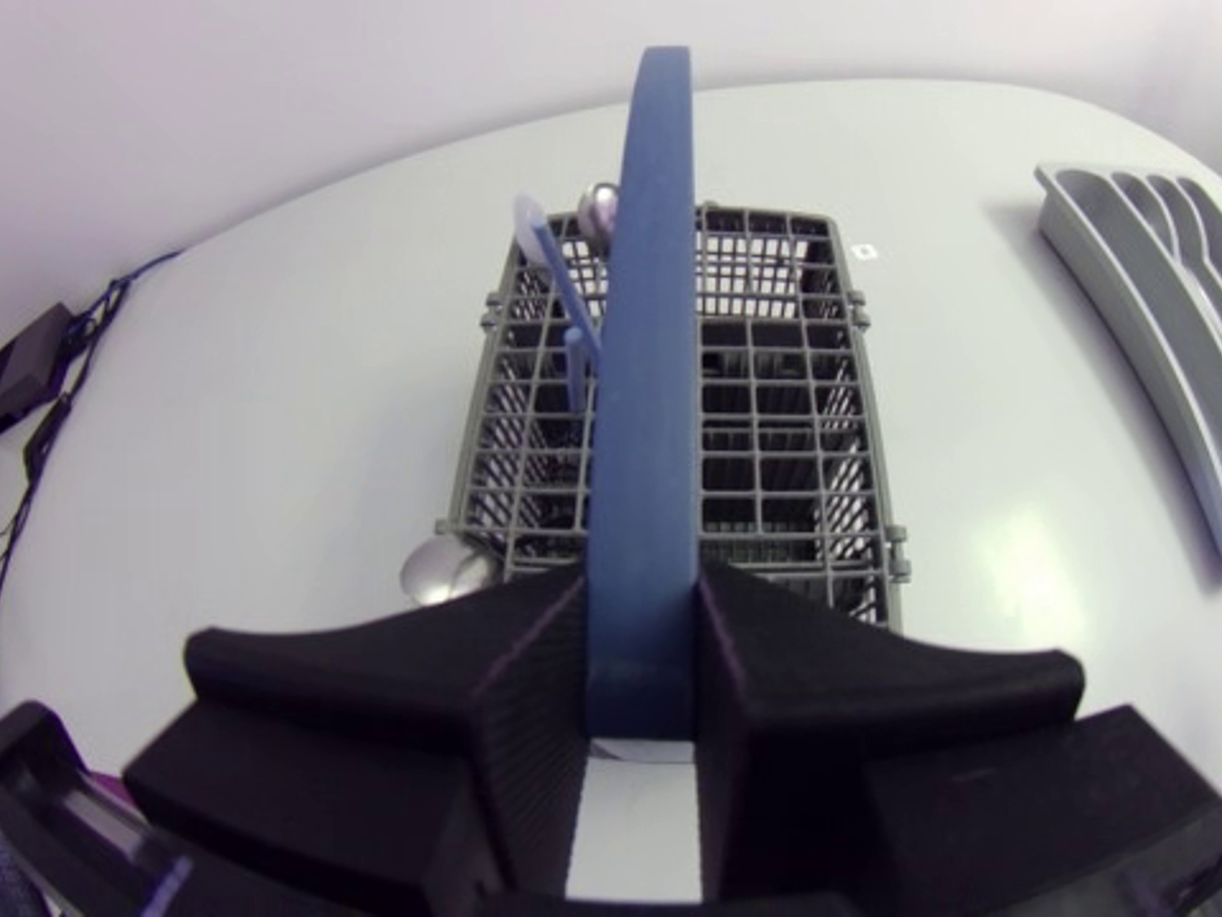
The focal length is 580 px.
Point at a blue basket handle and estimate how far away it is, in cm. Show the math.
Pixel: (655, 304)
Opposite edges: (596, 396), (696, 396)
Apparent size = 696 - 596 = 100 px
Real size ≈ 1.8 cm
Depth = focal length · real size / apparent size = 580 · 1.8 / 100 = 10.4 cm
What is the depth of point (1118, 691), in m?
0.231
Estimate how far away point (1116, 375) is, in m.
0.335
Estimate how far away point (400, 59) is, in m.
0.421
